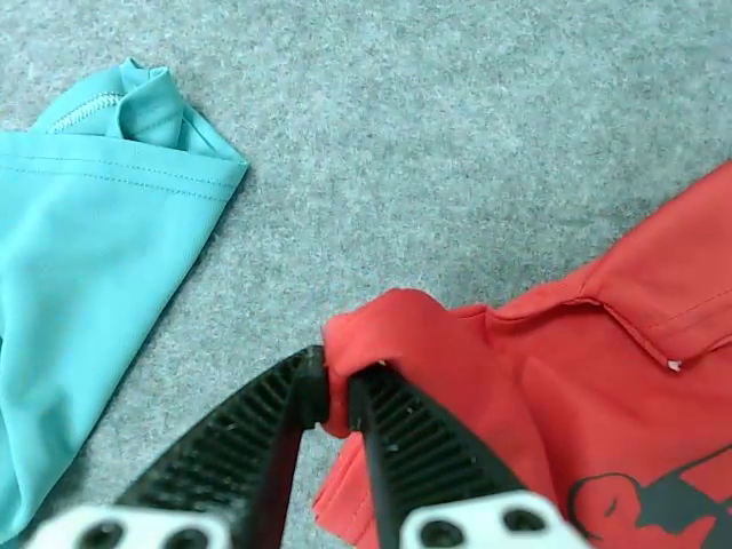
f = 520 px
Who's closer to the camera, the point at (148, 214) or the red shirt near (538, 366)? The red shirt near (538, 366)
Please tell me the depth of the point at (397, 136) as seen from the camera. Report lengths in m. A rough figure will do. 0.23 m
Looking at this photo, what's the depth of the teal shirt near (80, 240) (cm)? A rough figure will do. 22 cm
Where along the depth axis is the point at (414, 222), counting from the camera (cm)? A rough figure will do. 23 cm
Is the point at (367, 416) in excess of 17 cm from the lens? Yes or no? No
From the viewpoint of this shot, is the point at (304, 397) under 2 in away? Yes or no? No
